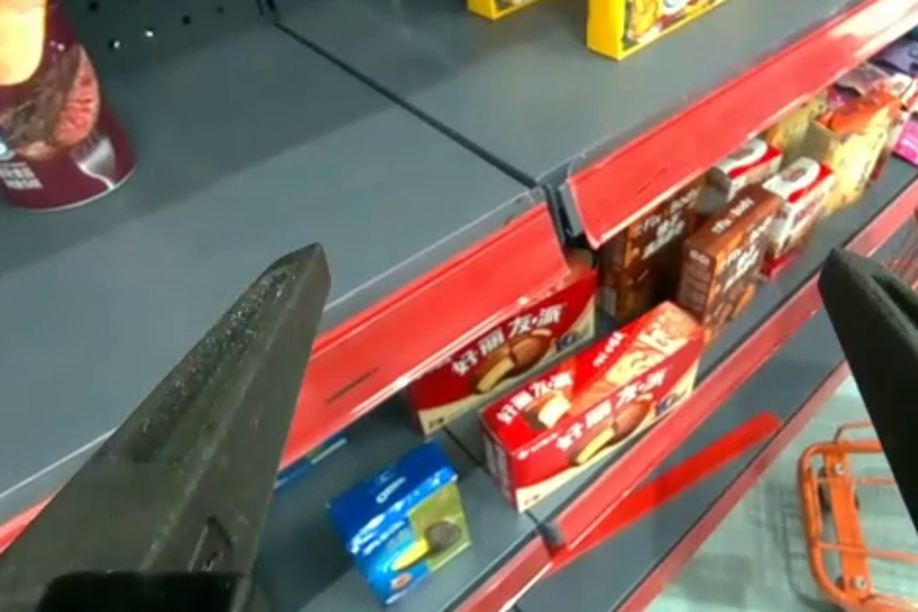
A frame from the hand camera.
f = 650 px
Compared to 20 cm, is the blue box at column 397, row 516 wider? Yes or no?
No.

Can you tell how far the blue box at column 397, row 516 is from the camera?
48.8 cm.

